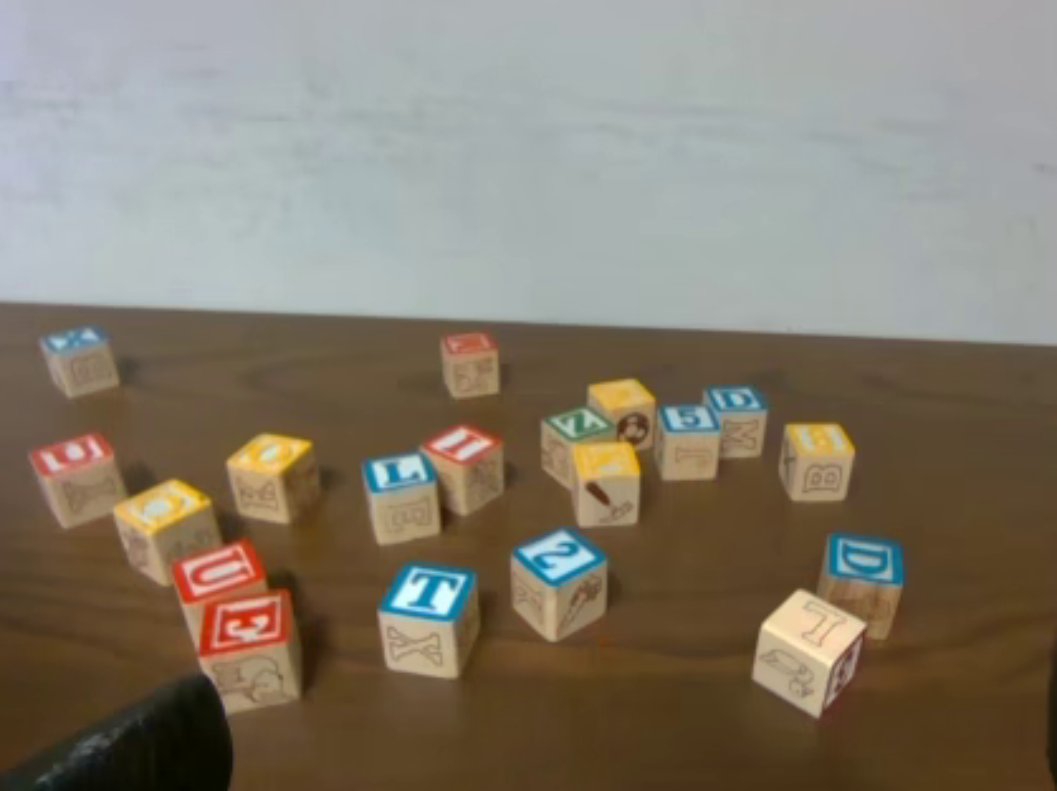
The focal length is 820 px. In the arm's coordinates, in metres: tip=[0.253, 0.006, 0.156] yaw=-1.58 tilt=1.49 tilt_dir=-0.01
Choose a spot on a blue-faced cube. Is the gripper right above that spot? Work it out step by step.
Blue-faced cube: at (428, 617)
Where the gripper would land: below the picture
Offset right in the picture ≈ -0.075 m
Offset up in the picture ≈ 0.168 m
Picture right, in the arm's axes = (cos(yaw), sin(yaw)) = (cos(-1.58), sin(-1.58)) = (-0.009, -1.000)
Picture up, in the arm's axes = (-sin(yaw), cos(yaw)) = (1.000, -0.009)
Move = offset right × picture right + offset up × picture up = -0.075 × (-0.009, -1.000) + 0.168 × (1.000, -0.009) = (0.169, 0.073) m
New position = tip + move = (0.253, 0.006) + (0.169, 0.073) = (0.422, 0.079) m
Length of the move = √(0.169² + 0.073²) = 0.184 m
Lined up (within 0.02 m)? 0.184 ≥ 0.02, so no
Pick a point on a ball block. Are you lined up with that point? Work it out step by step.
Ball block: at (400, 478)
Where the gripper would land: below the picture
Offset right in the picture ≈ -0.107 m
Offset up in the picture ≈ 0.258 m
Picture right, in the arm's axes = (cos(yaw), sin(yaw)) = (cos(-1.58), sin(-1.58)) = (-0.009, -1.000)
Picture up, in the arm's axes = (-sin(yaw), cos(yaw)) = (1.000, -0.009)
Move = offset right × picture right + offset up × picture up = -0.107 × (-0.009, -1.000) + 0.258 × (1.000, -0.009) = (0.259, 0.105) m
New position = tip + move = (0.253, 0.006) + (0.259, 0.105) = (0.512, 0.111) m
Length of the move = √(0.259² + 0.105²) = 0.279 m
Lined up (within 0.02 m)? 0.279 ≥ 0.02, so no
